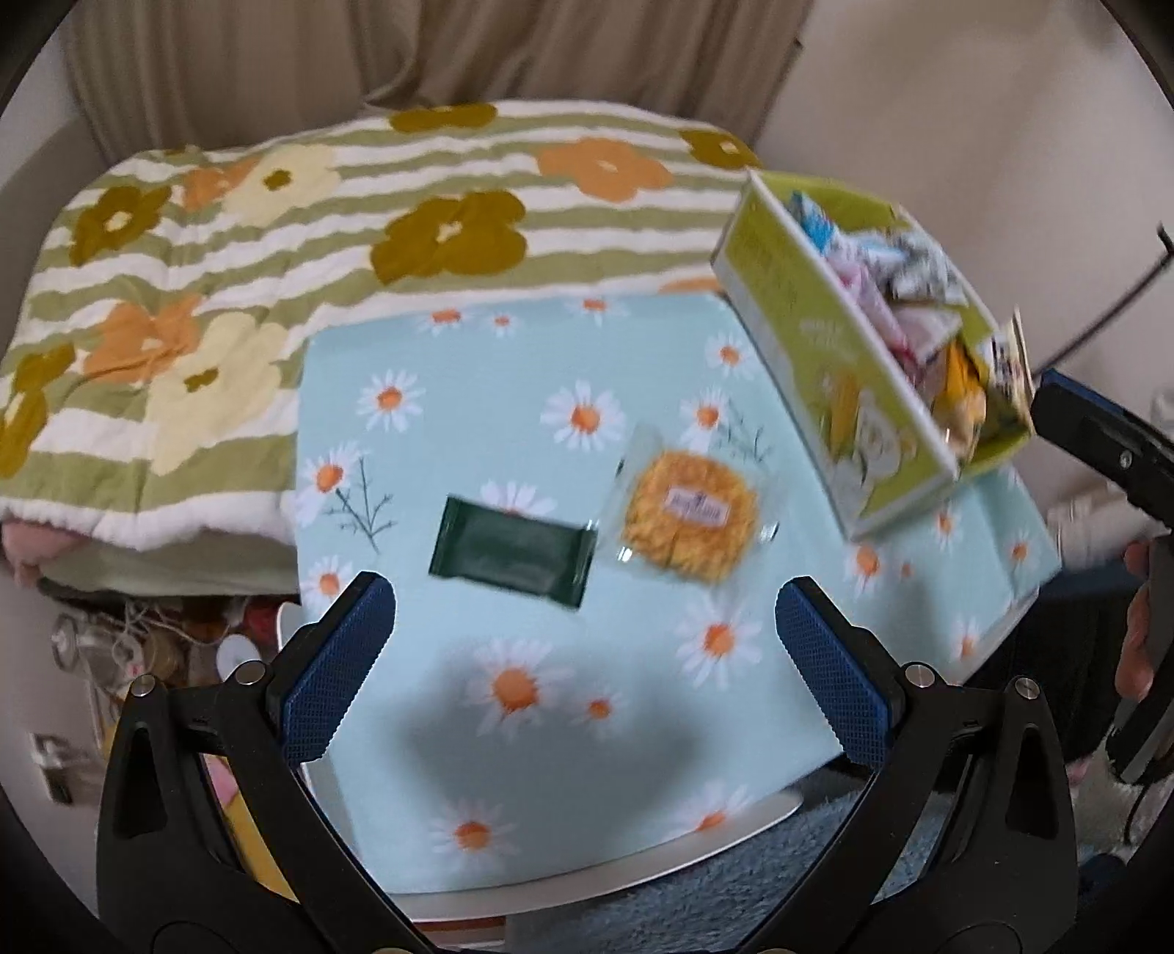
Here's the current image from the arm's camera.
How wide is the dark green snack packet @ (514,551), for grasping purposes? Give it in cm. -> My estimate is 5.0 cm.
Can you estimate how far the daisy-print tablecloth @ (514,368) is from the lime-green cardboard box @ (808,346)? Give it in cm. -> ~23.4 cm
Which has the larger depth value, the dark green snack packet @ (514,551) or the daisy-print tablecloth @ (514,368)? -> The daisy-print tablecloth is the farther one.
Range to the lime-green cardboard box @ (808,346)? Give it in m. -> The depth is 0.324 m.
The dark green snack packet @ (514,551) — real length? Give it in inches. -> About 3.9 in, I think.
